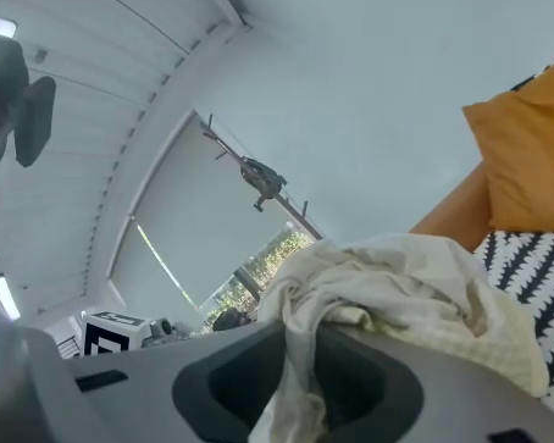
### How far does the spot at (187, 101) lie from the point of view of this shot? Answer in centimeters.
169.1 centimeters or so.

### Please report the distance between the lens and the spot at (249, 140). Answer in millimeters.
Roughly 1483 millimeters from the viewpoint.

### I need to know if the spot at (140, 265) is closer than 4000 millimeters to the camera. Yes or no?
Yes

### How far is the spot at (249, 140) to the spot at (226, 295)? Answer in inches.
Approximately 62.9 inches.

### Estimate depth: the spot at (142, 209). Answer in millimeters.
About 2216 millimeters.

